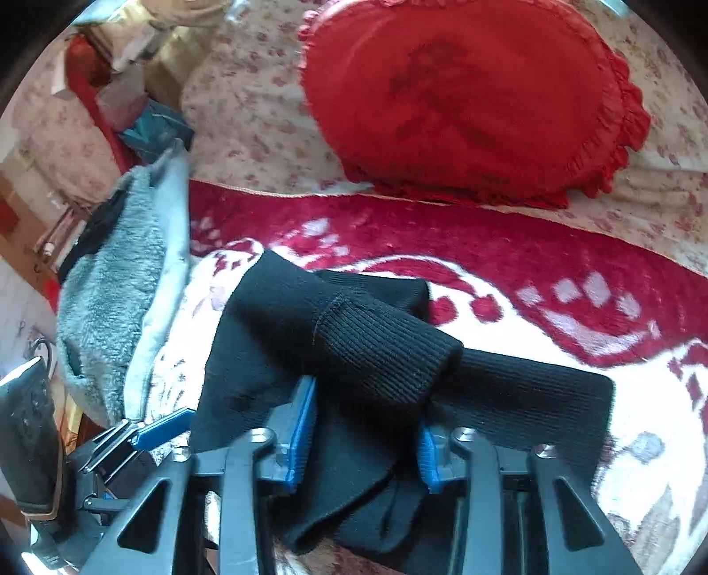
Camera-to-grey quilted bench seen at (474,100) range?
I can't tell, because I don't see any grey quilted bench.
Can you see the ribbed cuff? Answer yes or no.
yes
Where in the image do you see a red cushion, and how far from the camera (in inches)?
(469,98), 7.0 inches
